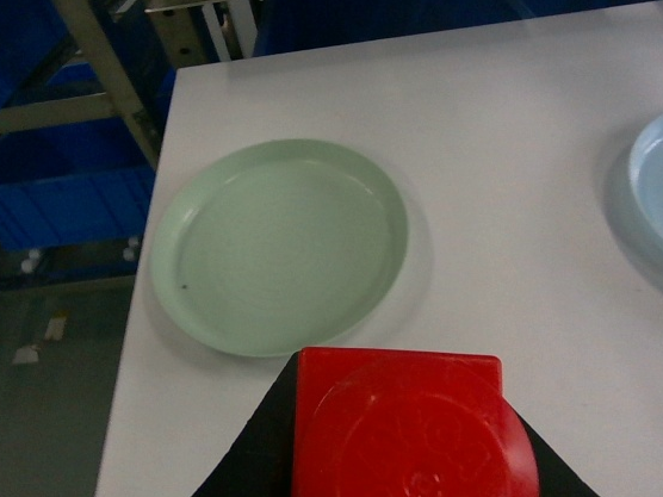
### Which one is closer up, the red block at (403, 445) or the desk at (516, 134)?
red block

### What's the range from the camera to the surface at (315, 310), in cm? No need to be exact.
31

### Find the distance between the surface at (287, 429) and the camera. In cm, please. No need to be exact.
7

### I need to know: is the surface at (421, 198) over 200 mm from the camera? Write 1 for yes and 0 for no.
1

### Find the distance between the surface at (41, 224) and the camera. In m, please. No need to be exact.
0.97

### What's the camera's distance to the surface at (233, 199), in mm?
370

